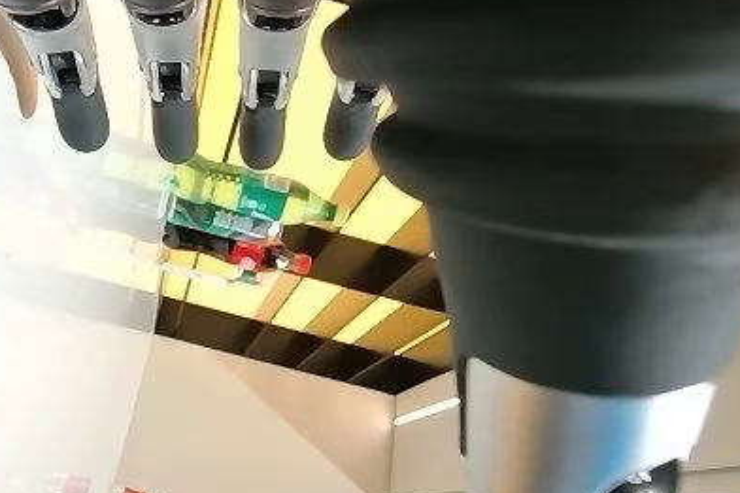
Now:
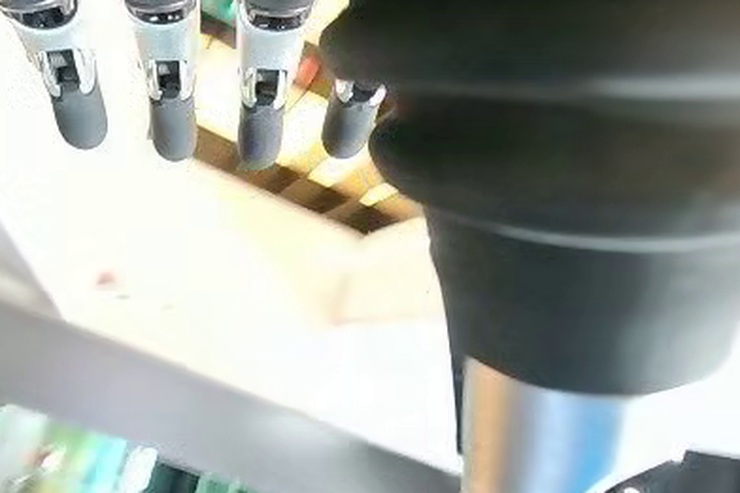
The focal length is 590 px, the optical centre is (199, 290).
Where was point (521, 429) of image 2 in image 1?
on the gripper
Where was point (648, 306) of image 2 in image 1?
on the gripper
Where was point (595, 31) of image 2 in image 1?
on the gripper
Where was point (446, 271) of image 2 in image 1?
on the gripper
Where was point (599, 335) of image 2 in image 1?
on the gripper
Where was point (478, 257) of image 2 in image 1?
on the gripper
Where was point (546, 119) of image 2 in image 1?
on the gripper
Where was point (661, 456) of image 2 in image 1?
on the gripper
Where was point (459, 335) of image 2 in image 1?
on the gripper
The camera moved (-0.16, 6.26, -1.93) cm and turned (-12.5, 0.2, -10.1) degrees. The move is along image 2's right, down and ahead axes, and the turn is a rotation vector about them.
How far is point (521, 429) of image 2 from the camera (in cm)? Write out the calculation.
Same point in image 1: it moves with the camera, so can't triangulate
Depth: about 7.7 cm
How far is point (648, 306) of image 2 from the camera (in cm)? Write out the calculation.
Same point in image 1: it moves with the camera, so can't triangulate
Depth: about 6.2 cm
